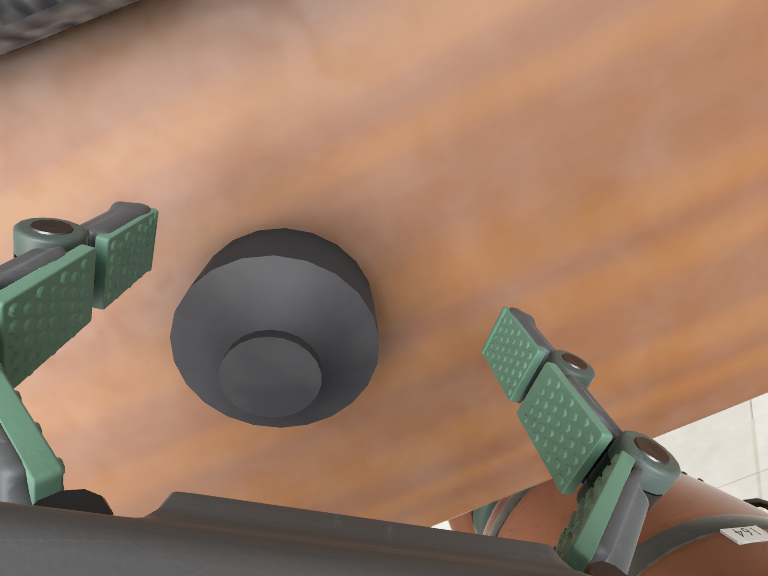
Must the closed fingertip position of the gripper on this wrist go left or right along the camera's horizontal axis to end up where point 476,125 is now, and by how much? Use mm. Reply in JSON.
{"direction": "right", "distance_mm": 59}

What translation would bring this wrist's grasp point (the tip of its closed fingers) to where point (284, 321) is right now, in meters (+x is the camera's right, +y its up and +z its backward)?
(-0.021, -0.013, 0.004)

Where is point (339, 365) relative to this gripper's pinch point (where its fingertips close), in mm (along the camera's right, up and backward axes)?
(-1, -34, -13)

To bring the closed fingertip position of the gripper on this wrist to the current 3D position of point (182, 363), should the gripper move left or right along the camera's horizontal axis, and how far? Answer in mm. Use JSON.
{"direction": "left", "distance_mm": 69}

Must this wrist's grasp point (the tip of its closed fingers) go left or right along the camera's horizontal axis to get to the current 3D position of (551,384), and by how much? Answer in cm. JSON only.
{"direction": "right", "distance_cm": 7.4}

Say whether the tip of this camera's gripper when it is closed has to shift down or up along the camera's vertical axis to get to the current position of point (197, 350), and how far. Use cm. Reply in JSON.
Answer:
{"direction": "down", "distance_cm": 2.6}

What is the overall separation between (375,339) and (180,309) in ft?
0.27

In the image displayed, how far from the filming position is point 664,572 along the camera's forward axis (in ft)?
1.24

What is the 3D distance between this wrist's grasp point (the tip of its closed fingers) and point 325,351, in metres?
0.03

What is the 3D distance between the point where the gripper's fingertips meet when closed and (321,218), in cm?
4.4

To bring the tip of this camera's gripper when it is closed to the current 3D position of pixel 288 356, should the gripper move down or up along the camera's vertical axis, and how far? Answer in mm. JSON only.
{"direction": "down", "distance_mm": 27}

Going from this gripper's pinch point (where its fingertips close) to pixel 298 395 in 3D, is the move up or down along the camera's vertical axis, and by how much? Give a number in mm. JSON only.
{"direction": "down", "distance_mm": 44}

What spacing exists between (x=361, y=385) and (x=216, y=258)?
8.7 centimetres

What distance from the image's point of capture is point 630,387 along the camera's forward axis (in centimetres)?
26.1

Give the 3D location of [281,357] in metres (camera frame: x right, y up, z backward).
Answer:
(-0.040, -0.027, -0.164)

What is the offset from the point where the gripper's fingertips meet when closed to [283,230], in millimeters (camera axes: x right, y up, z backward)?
(-28, 27, -25)

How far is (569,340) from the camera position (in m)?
0.24

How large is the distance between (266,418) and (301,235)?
8.8 centimetres

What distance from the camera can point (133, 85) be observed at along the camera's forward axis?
0.547 ft

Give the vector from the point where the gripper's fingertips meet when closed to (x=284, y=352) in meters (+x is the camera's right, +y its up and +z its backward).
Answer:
(-0.020, -0.025, 0.007)
